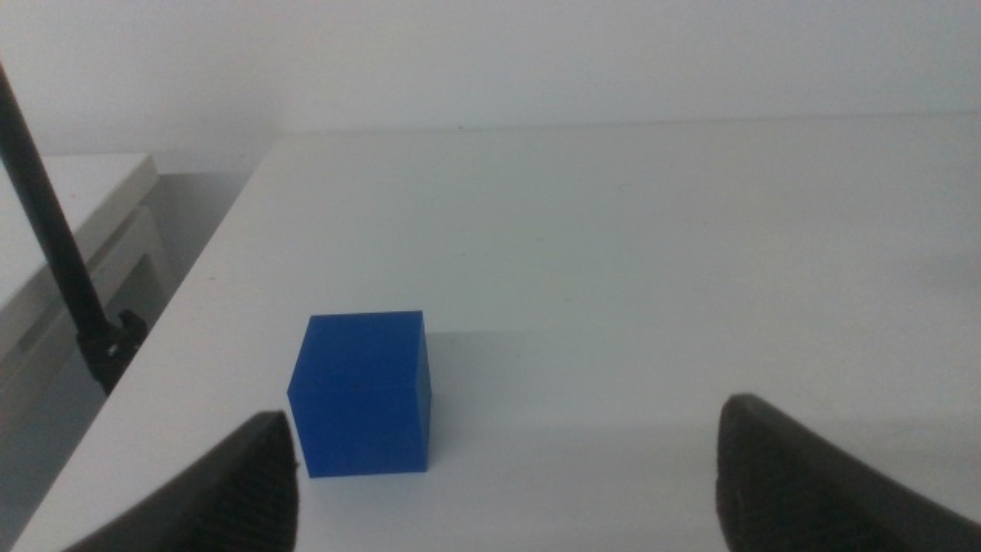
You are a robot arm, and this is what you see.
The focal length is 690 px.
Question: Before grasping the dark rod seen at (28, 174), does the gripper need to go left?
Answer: Yes.

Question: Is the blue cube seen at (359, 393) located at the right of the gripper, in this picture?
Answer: No.

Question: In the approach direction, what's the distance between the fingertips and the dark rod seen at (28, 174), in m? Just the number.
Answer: 0.278

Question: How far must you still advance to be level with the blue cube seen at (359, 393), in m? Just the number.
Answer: 0.134

